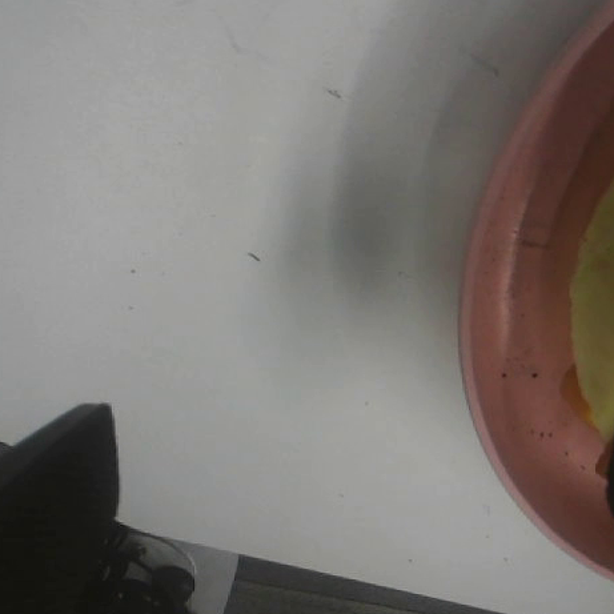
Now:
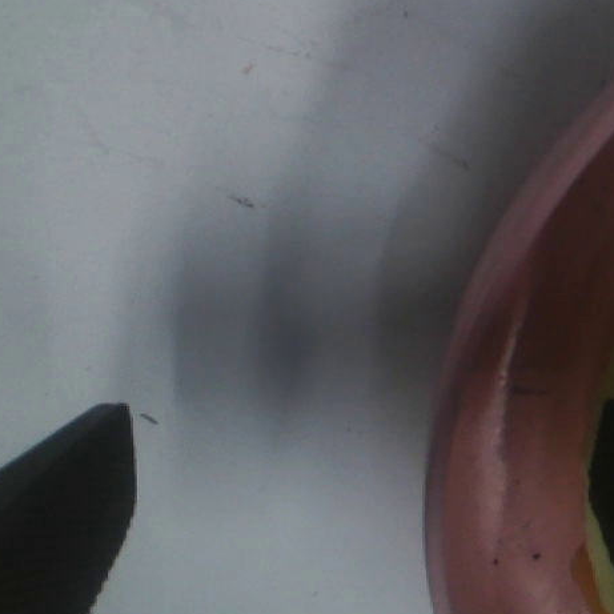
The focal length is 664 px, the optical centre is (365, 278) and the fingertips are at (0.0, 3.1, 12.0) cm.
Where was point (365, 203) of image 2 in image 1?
[421, 98]
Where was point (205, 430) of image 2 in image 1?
[294, 269]
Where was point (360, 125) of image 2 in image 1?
[421, 38]
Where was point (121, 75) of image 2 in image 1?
out of view
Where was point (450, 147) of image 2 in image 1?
[486, 56]
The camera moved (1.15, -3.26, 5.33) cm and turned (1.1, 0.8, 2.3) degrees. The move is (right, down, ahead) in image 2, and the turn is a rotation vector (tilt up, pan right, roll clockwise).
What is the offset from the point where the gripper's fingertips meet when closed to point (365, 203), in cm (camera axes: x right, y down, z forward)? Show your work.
Match in image 1: (421, 98)
Lens distortion: small
Without the rotation = (421, 98) rotated by (-1.1, -0.8, -2.3) degrees = (404, 110)
Shift in y = 110 - 203 = -93 px
Pixels from centre = 110 - 278 = -168 px
Depth = (focal length × move down - pixels from centre × move ahead) / shift = (664 × (-3.26) - (-168) × 5.33) / (-93) = (-2164.64 - (-895.44)) / (-93) = -1269.2 / (-93) = 13.6 cm
Right of the camera = (x - centre x) × depth / focal length = (365 - 365) × 13.6 / 664 = 0.0 cm
Down from the camera = (y - centre y) × depth / focal length = (203 - 278) × 13.6 / 664 = -1.5 cm
From the fingertips = (right, down, depth) - fingertips = (0.0, -1.5, 13.6) - (0.0, 3.1, 12.0) = (0.0, -4.6, 1.6) cm
Between the fingers? no
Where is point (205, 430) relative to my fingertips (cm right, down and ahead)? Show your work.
Match in image 1: (294, 269)
Lens distortion: small
Without the rotation = (294, 269) rotated by (-1.1, -0.8, -2.3) degrees = (285, 285)
Shift in y = 285 - 430 = -145 px
Pixels from centre = 285 - 278 = 7 px
Depth = (focal length × move down - pixels from centre × move ahead) / shift = (664 × (-3.26) - 7 × 5.33) / (-145) = (-2164.64 - 37.31) / (-145) = -2201.95 / (-145) = 15.2 cm
Right of the camera = (x - centre x) × depth / focal length = (205 - 365) × 15.2 / 664 = -3.7 cm
Down from the camera = (y - centre y) × depth / focal length = (430 - 278) × 15.2 / 664 = 3.5 cm
From the fingertips = (right, down, depth) - fingertips = (-3.7, 3.5, 15.2) - (0.0, 3.1, 12.0) = (-3.7, 0.4, 3.2) cm
Between the fingers? no
